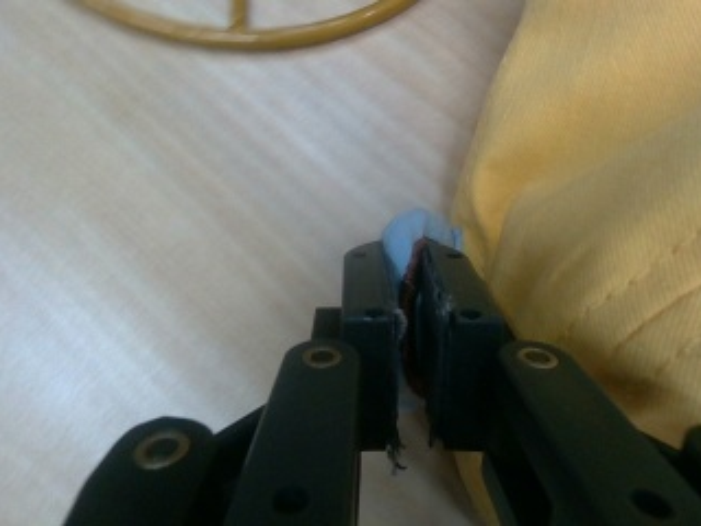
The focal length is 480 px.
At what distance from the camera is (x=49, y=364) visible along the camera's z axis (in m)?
0.111

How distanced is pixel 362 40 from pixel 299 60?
20mm

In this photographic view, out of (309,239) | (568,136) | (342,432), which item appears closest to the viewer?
(342,432)

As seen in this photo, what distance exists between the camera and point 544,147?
102mm

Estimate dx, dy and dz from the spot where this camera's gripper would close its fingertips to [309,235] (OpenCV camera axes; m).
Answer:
(-0.020, -0.016, 0.012)

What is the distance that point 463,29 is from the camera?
5.68 inches

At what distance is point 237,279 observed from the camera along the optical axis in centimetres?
11.9

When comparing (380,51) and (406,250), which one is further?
(380,51)

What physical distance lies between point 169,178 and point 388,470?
0.300 ft

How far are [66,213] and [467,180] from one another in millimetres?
99

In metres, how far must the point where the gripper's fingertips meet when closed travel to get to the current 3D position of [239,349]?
0.039

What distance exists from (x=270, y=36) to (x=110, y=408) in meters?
0.106

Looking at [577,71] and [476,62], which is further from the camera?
[476,62]

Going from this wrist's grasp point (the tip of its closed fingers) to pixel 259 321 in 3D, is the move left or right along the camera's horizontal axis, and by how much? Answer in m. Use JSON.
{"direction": "left", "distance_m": 0.032}

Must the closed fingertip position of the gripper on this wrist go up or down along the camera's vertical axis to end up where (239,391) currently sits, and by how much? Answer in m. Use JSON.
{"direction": "down", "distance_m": 0.022}

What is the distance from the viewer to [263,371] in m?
0.115

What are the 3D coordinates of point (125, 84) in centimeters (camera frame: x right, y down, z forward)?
(-6.1, -4.9, 12.9)

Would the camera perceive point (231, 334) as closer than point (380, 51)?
Yes

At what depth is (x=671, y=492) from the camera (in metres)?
0.048

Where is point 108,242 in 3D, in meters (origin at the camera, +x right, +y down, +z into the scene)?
(-0.061, -0.005, 0.119)

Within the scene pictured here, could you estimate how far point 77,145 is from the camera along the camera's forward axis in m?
0.124

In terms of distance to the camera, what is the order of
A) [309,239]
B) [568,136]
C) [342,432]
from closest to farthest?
1. [342,432]
2. [568,136]
3. [309,239]

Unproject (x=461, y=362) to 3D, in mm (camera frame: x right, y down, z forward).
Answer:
(18, 16, 78)

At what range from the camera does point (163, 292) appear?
0.384 feet

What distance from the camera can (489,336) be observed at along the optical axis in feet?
0.251

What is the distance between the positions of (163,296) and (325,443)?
0.075 metres
